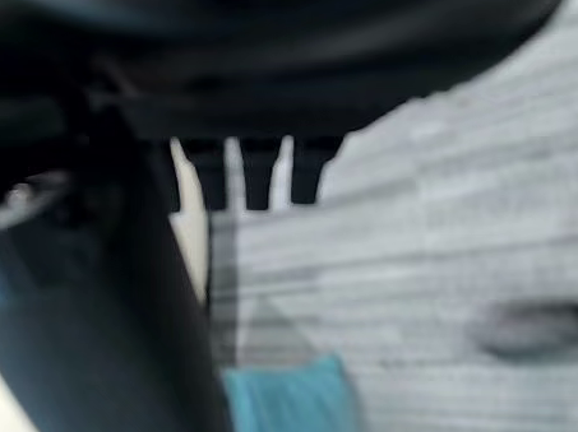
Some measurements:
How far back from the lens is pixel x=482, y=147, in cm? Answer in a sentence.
Measured from the camera, pixel x=482, y=147 is 65.8 cm away.
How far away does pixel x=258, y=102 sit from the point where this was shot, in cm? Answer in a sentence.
Seen from the camera, pixel x=258, y=102 lies at a depth of 6.3 cm.
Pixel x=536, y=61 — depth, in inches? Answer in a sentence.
Pixel x=536, y=61 sits 25.3 in from the camera.
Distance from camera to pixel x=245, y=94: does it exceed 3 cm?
Yes
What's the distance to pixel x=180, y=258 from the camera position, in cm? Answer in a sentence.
In camera coordinates, pixel x=180, y=258 has a depth of 7.5 cm.
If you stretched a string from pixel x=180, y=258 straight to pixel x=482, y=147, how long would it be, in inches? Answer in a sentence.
The Euclidean distance from pixel x=180, y=258 to pixel x=482, y=147 measures 26.9 in.
